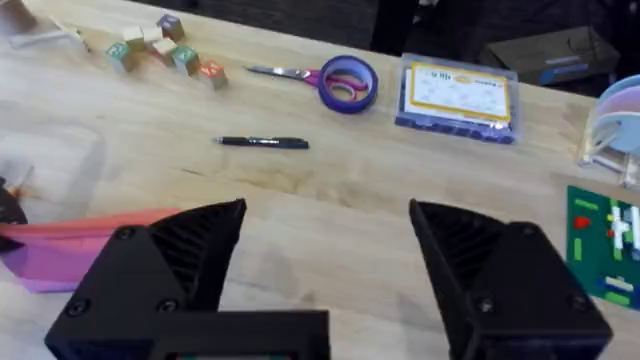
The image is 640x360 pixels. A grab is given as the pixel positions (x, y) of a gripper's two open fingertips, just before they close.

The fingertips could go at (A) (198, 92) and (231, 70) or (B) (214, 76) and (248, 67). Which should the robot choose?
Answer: A

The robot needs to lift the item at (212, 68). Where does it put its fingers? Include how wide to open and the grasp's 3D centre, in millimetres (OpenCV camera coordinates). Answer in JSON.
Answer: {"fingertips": [[196, 85], [231, 75]], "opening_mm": 59, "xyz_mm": [-182, -155, 602]}

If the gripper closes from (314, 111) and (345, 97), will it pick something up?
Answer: Yes

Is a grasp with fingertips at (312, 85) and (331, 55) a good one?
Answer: No

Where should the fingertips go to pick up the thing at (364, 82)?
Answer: [[314, 82], [340, 90]]

